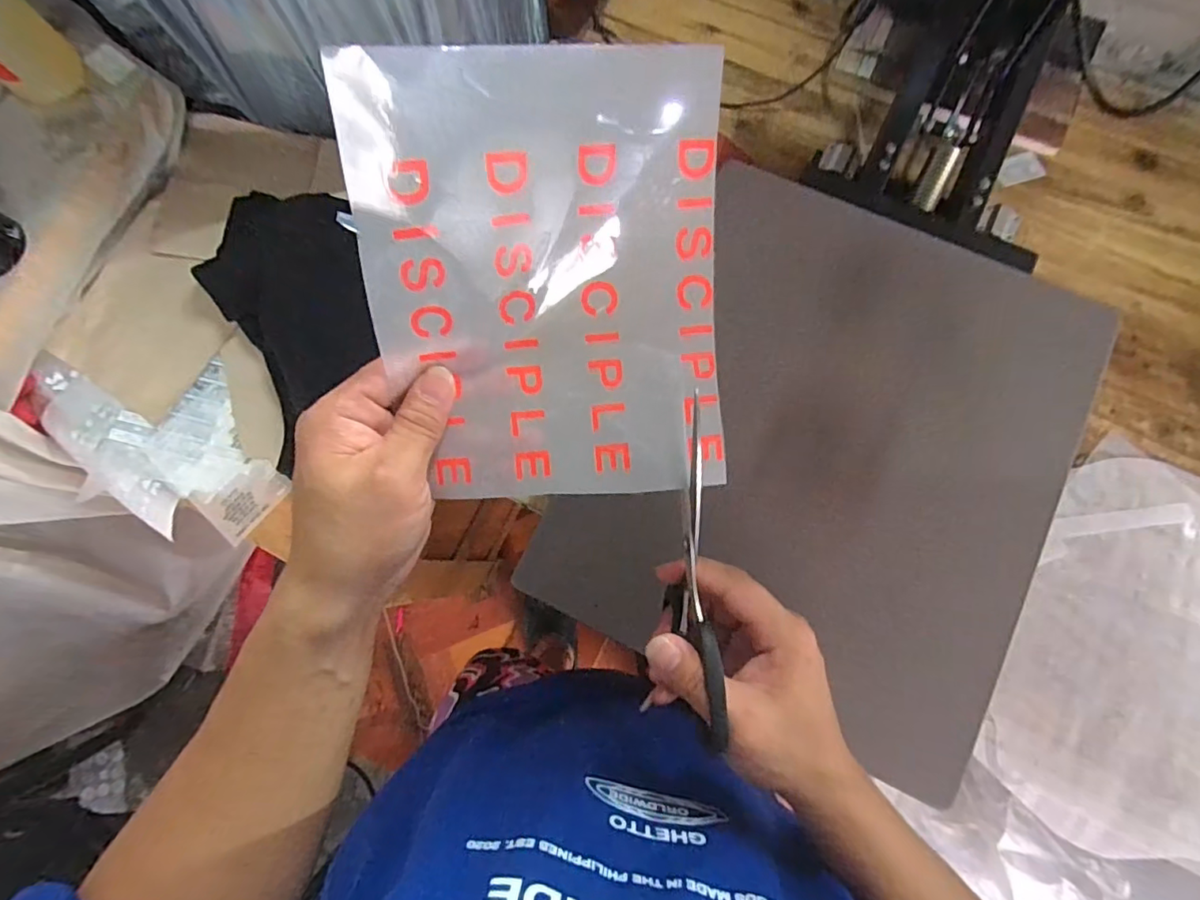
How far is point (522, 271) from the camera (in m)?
0.223
